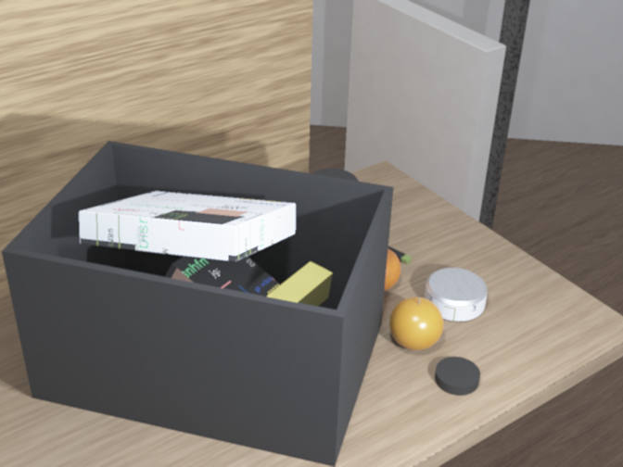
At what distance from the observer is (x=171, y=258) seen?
1.255 metres

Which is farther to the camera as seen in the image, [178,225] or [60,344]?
[60,344]

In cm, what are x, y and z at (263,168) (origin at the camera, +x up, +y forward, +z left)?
(8.2, 113.5, 6.0)

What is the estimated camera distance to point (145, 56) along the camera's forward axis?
1.496 metres

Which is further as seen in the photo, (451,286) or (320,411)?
(451,286)

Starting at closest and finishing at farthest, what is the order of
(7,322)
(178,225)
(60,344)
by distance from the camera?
(178,225) → (60,344) → (7,322)

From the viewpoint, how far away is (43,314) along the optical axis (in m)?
1.014

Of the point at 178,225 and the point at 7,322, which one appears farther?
the point at 7,322

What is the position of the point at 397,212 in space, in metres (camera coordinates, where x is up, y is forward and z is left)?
(0.034, 1.462, -0.139)

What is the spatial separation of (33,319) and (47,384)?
10.0 cm

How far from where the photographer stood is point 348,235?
115.3 centimetres

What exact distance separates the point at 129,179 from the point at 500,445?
57.27 inches

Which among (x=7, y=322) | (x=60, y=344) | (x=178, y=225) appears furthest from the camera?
(x=7, y=322)

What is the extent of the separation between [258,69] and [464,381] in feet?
2.527

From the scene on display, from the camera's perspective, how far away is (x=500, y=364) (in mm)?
1170

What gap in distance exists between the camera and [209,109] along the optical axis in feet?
5.335

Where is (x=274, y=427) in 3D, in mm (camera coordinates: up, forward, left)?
(-218, 1014, 41)

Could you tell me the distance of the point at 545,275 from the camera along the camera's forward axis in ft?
4.367

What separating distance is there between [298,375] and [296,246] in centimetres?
26.2

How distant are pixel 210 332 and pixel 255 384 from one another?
0.080 m

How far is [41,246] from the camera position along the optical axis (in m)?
1.040

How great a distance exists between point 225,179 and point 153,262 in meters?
0.193

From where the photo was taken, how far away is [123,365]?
1.024 metres
